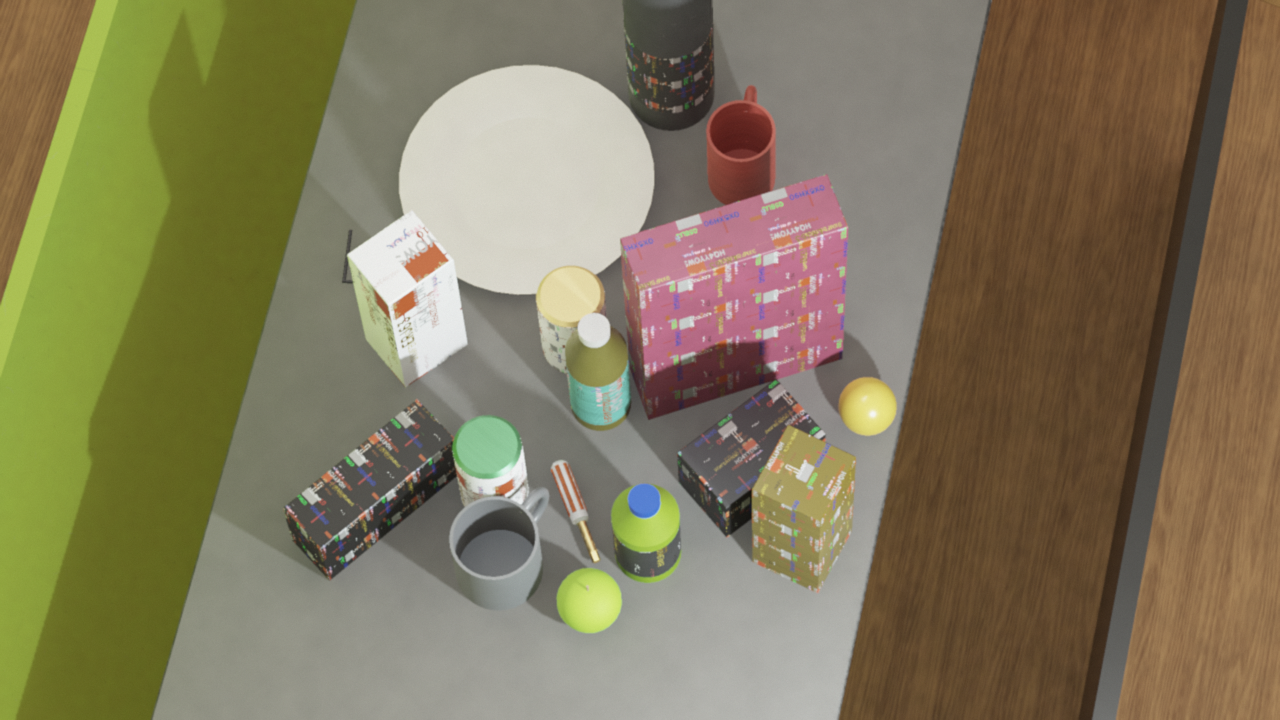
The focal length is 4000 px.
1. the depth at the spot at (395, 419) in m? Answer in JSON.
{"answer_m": 3.85}
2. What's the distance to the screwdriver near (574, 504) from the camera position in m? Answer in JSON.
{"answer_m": 3.89}
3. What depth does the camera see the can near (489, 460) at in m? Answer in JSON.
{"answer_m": 3.80}
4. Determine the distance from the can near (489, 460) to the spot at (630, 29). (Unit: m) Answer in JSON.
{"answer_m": 0.45}
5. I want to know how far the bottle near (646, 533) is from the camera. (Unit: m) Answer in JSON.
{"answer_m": 3.78}
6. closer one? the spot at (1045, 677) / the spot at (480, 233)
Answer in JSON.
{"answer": "spot at (480, 233)"}
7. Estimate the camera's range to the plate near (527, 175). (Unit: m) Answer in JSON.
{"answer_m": 4.05}
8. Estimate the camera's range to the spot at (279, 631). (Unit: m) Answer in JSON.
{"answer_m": 3.86}
